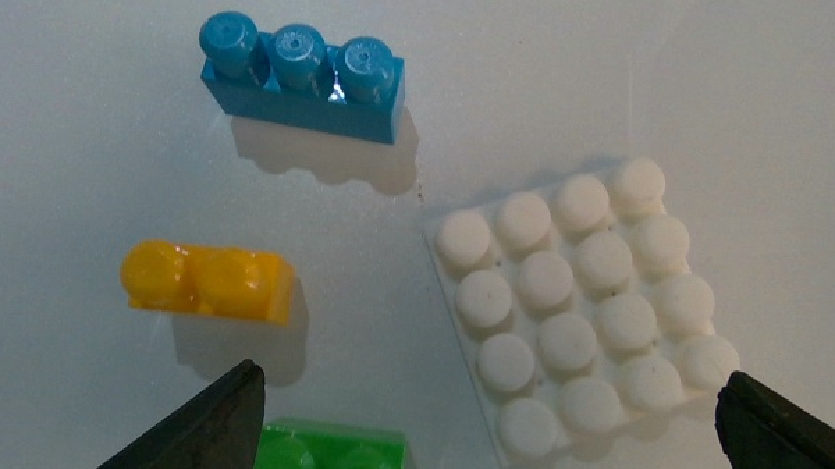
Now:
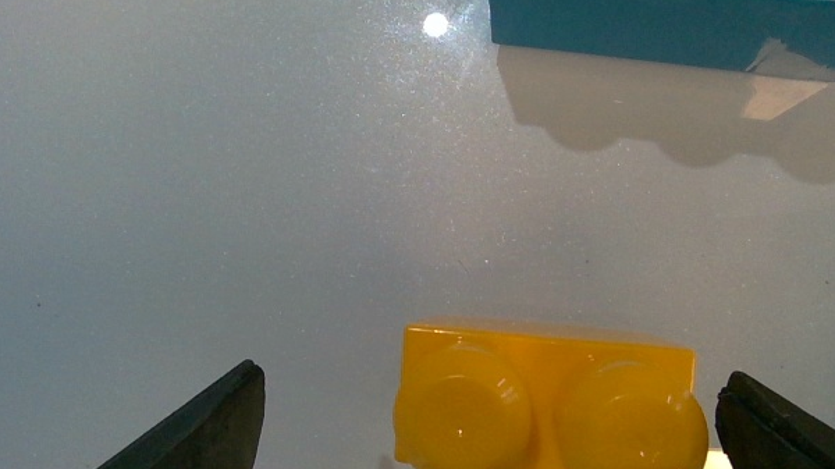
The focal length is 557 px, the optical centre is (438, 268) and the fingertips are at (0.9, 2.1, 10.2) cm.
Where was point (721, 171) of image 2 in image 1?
[343, 188]
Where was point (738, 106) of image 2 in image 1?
[350, 153]
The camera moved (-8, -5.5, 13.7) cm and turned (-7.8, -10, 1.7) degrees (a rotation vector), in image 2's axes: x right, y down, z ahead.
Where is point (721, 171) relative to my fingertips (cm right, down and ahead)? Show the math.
Match in image 1: (343, 188)
Lens distortion: small
Corrected for the turn = (343, 188) rotated by (7.8, 10, -1.7) degrees = (436, 112)
Disparity in x = 436 - 721 = -285 px
Pixels from centre = 436 - 438 = -2 px
Depth = (focal length * move right - pixels from centre * move ahead) / disparity = (557 * (-8) - (-2) * 13.7) / (-285) = (-4456 - (-27.4)) / (-285) = -4428.6 / (-285) = 15.5 cm
Right of the camera = (x - centre x) * depth / focal length = (721 - 438) * 15.5 / 557 = 7.9 cm
Down from the camera = (y - centre y) * depth / focal length = (171 - 268) * 15.5 / 557 = -2.7 cm
From the fingertips = (right, down, depth) - fingertips = (7.9, -2.7, 15.5) - (0.9, 2.1, 10.2) = (7.0, -4.8, 5.3) cm
Between the fingers? no
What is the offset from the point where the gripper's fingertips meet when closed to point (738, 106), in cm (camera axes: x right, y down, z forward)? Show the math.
Match in image 1: (350, 153)
Lens distortion: small
Corrected for the turn = (350, 153) rotated by (7.8, 10, -1.7) degrees = (442, 74)
Disparity in x = 442 - 738 = -296 px
Pixels from centre = 442 - 438 = 4 px
Depth = (focal length * move right - pixels from centre * move ahead) / disparity = (557 * (-8) - 4 * 13.7) / (-296) = (-4456 - 54.8) / (-296) = -4510.8 / (-296) = 15.2 cm
Right of the camera = (x - centre x) * depth / focal length = (738 - 438) * 15.2 / 557 = 8.2 cm
Down from the camera = (y - centre y) * depth / focal length = (106 - 268) * 15.2 / 557 = -4.4 cm
From the fingertips = (right, down, depth) - fingertips = (8.2, -4.4, 15.2) - (0.9, 2.1, 10.2) = (7.3, -6.5, 5.0) cm
Between the fingers? no
